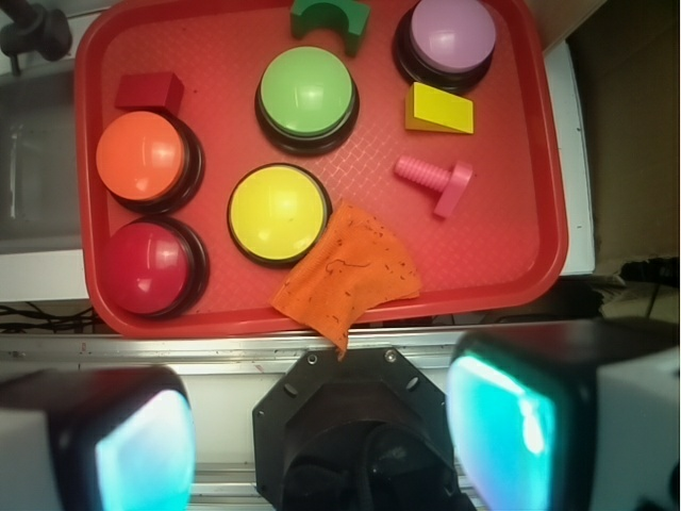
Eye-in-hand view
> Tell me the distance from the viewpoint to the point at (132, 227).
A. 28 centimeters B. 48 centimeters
A
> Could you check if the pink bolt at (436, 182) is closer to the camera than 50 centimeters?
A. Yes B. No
A
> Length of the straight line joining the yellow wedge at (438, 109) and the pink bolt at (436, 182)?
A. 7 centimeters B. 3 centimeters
A
